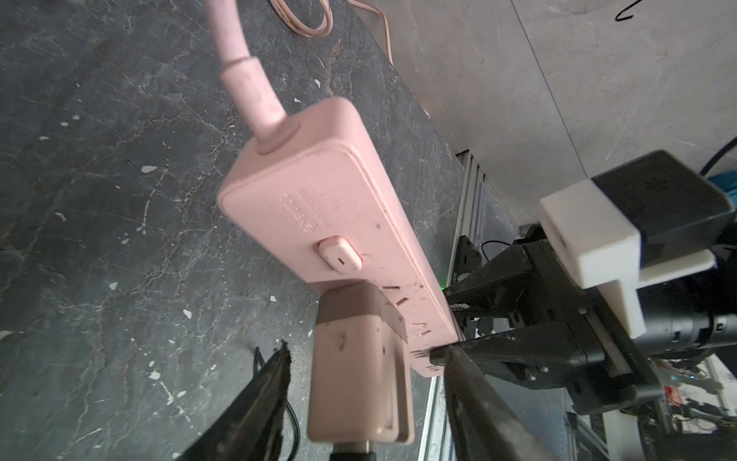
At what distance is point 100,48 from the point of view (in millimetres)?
183

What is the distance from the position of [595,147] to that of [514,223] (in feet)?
0.797

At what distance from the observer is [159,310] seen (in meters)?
0.171

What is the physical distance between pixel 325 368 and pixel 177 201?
0.179 meters

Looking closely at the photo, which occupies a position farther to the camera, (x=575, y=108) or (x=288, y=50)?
(x=575, y=108)

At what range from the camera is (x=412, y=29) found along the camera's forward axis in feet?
1.505

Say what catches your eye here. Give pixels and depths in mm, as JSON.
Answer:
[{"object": "pink adapter", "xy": [359, 378], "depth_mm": 76}]

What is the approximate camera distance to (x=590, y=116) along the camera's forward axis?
0.462 m

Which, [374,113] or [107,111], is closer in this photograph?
[107,111]

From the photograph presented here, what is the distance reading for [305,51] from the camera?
0.316 m

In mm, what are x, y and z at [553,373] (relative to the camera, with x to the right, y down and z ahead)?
(104, 80, 143)

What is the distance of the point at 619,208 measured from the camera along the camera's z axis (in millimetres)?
92

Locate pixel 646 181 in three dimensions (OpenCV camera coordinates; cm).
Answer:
(10.1, -1.3, 9.3)

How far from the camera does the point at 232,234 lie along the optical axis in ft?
0.697

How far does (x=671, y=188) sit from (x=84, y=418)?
28.7 centimetres

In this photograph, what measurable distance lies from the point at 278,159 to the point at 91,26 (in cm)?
24.2

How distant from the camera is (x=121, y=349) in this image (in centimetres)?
15.6

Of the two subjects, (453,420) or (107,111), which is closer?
(453,420)
